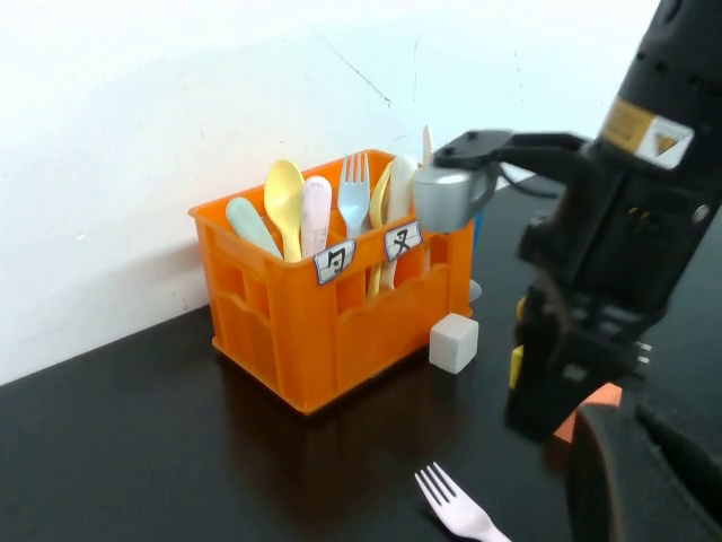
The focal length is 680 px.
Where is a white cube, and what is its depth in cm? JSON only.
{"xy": [455, 335], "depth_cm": 54.8}
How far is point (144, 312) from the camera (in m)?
0.639
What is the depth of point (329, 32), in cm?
66.4
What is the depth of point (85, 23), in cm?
52.1
